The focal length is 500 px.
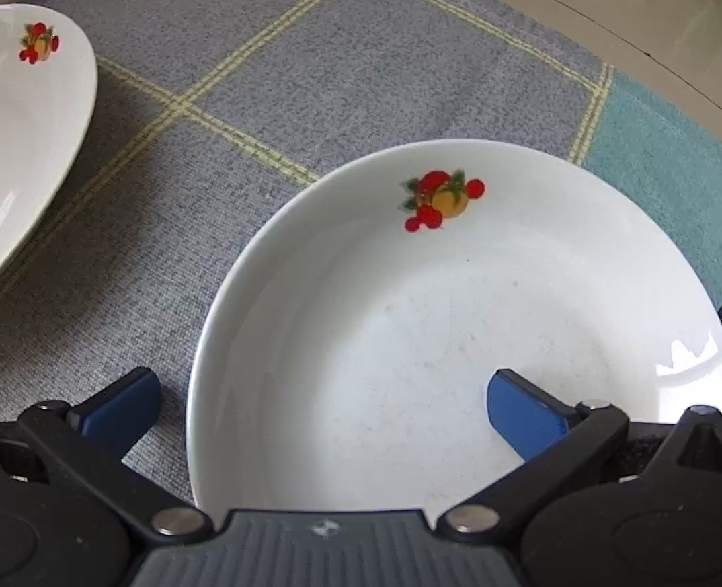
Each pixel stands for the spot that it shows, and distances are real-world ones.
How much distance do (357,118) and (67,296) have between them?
0.444ft

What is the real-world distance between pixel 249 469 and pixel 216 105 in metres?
0.146

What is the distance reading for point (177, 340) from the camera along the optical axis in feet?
0.509

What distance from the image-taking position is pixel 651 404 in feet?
0.523

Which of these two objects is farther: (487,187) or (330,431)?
(487,187)

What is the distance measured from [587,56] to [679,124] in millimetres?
68

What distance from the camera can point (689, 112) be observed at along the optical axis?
0.818 ft

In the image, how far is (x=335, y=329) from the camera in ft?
0.519

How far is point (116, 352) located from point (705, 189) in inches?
11.26

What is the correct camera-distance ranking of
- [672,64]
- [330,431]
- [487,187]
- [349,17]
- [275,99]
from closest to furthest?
[330,431], [487,187], [275,99], [349,17], [672,64]

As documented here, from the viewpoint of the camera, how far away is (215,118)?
19.2 centimetres

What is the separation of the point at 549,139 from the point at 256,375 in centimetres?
16.8

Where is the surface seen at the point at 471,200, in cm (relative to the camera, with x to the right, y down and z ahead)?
(3.9, -3.2, 17.0)

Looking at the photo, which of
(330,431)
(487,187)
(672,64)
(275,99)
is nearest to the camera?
(330,431)

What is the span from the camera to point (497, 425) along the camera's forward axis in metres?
0.142

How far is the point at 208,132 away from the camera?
7.43 inches

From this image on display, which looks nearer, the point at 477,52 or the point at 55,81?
the point at 55,81

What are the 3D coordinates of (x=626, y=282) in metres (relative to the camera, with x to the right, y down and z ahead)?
(0.099, -0.002, 0.168)

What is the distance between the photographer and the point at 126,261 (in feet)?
0.536

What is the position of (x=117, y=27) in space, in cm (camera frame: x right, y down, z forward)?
(-12.4, -13.6, 20.9)

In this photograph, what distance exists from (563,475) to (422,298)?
10.0 cm

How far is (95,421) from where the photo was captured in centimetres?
9.7
